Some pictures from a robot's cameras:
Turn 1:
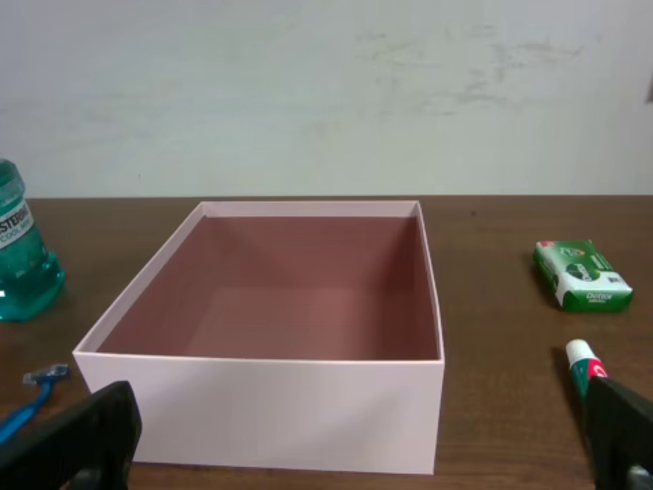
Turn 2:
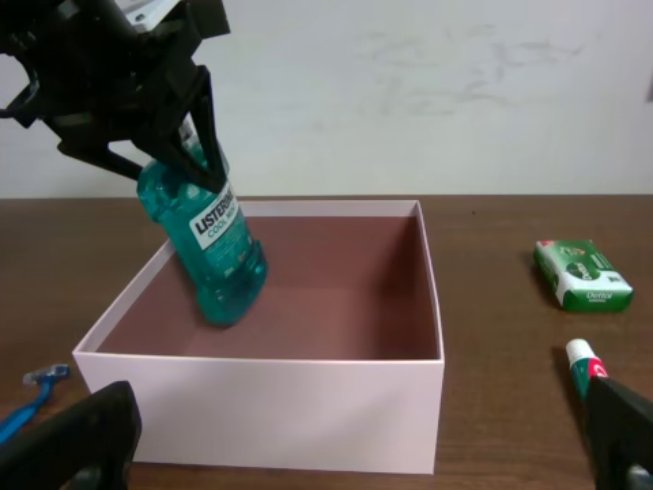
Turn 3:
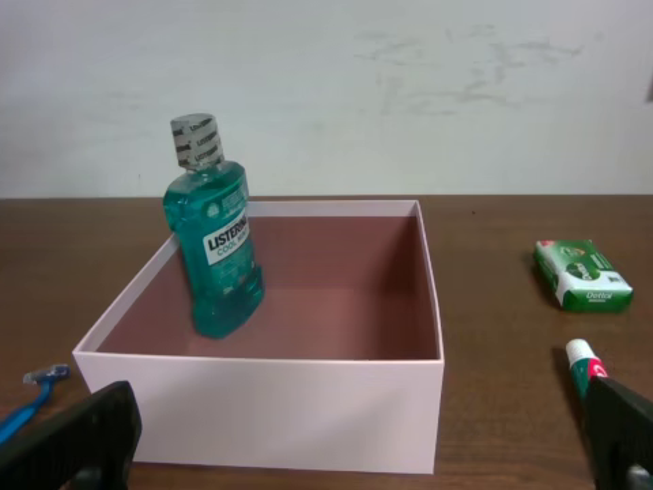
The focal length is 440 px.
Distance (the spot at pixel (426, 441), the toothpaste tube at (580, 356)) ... 0.144 meters.
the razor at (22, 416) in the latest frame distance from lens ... 0.314 meters.
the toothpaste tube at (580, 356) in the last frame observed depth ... 0.302 meters.
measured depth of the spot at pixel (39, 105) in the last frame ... 0.623 meters.
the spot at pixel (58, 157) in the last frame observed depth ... 0.658 meters.
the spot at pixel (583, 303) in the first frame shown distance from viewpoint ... 0.365 meters.
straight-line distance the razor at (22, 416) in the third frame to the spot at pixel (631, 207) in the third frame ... 0.675 meters.
